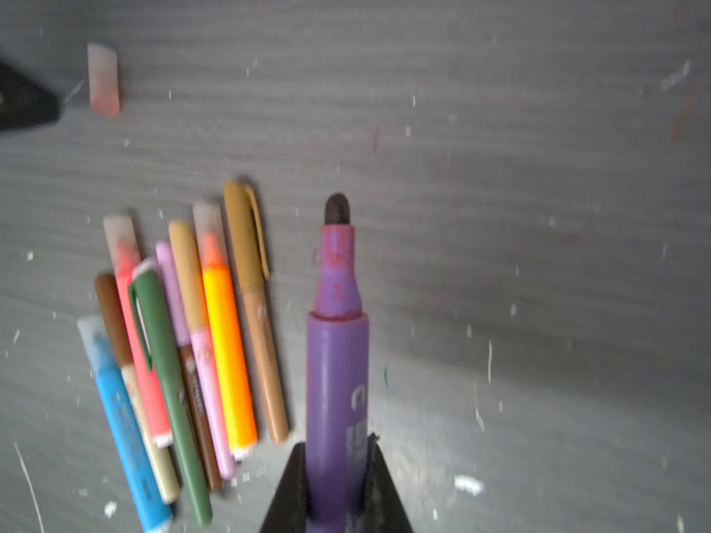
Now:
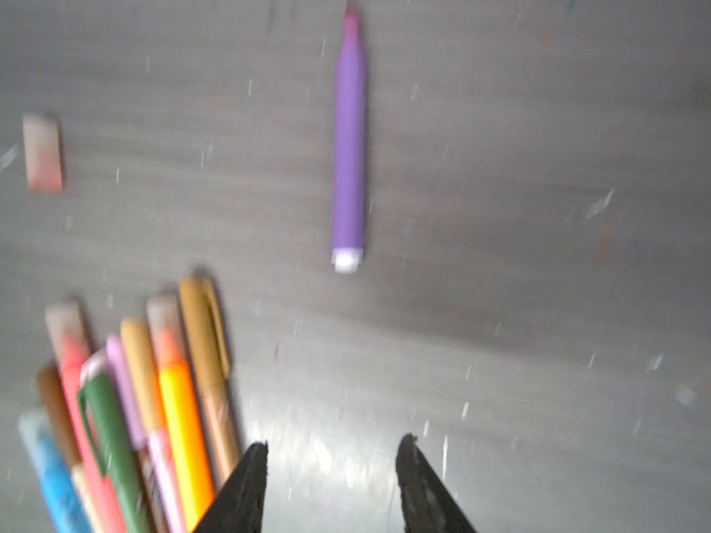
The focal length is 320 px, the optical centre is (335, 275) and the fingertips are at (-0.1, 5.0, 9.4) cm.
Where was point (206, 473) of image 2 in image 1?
[244, 372]
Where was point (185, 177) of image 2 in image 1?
[232, 93]
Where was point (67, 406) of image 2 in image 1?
[121, 312]
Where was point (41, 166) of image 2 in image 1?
[101, 88]
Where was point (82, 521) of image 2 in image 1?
[129, 416]
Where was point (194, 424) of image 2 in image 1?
[234, 325]
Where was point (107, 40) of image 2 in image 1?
out of view
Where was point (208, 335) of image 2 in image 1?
[249, 237]
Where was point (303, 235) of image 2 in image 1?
[343, 138]
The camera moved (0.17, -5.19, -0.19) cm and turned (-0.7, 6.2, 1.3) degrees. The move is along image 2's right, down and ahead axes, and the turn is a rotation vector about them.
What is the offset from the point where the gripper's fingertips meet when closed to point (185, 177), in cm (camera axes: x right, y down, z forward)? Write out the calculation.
In image 1: (232, 93)
Lens distortion: small
Corrected for the turn = (232, 93) rotated by (0.7, -6.2, -1.3) degrees = (187, 83)
Disparity in y = 83 - 177 = -94 px
Pixels from centre = 83 - 275 = -192 px
Depth = (focal length · move down - pixels from centre · move ahead) / disparity = (320 · (-5.19) - (-192) · (-0.19)) / (-94) = (-1660.8 - 36.48) / (-94) = -1697.28 / (-94) = 18.1 cm
Right of the camera ≈ -8.5 cm
Down from the camera ≈ -5.2 cm
Offset = (right, down, depth) - fingertips = (-8.5, -5.2, 18.1) - (-0.1, 5.0, 9.4) = (-8.4, -10.2, 8.7) cm
Would the fingertips close on that exact spot? no
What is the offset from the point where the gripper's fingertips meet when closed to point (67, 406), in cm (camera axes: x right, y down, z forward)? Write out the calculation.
In image 1: (121, 312)
Lens distortion: small
Corrected for the turn = (121, 312) rotated by (0.7, -6.2, -1.3) degrees = (68, 317)
Disparity in y = 317 - 406 = -89 px
Pixels from centre = 317 - 275 = 42 px
Depth = (focal length · move down - pixels from centre · move ahead) / disparity = (320 · (-5.19) - 42 · (-0.19)) / (-89) = (-1660.8 - (-7.98)) / (-89) = -1652.82 / (-89) = 18.6 cm
Right of the camera ≈ -15.6 cm
Down from the camera ≈ 7.1 cm
Offset = (right, down, depth) - fingertips = (-15.6, 7.1, 18.6) - (-0.1, 5.0, 9.4) = (-15.5, 2.1, 9.2) cm
Would the fingertips close on that exact spot? no
